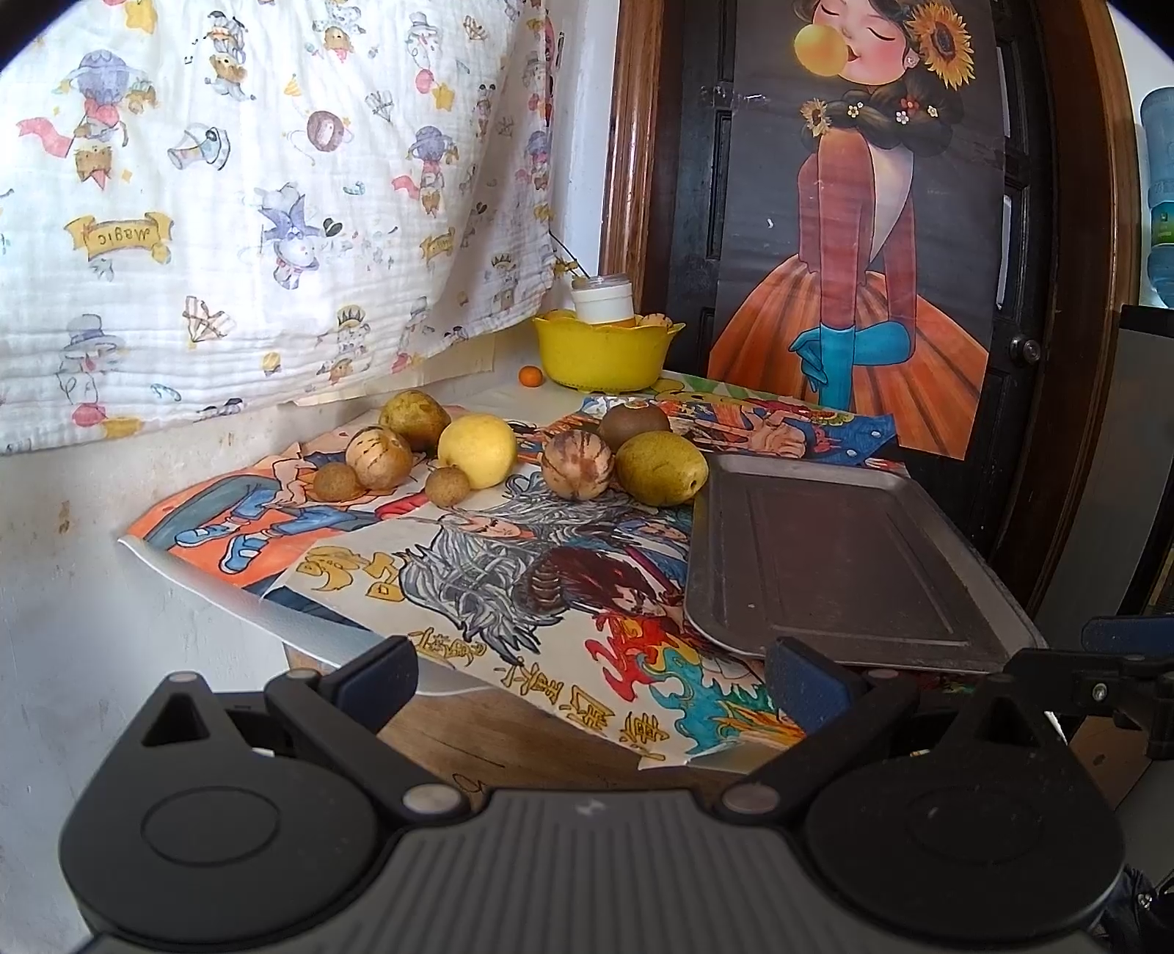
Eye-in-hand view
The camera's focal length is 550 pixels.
the on-screen vertical direction for getting the bare grey metal tray at 844,566 to the tiny orange at 530,376 is up
To reach the bare grey metal tray at 844,566, the yellow bowl at 604,353 would have to move horizontally in the image, toward the right.
Horizontally in the image, the yellow apple is, relative to the green pear, to the left.
direction to move the bare grey metal tray at 844,566 to reach the striped brown fruit at 577,464, left or right: left
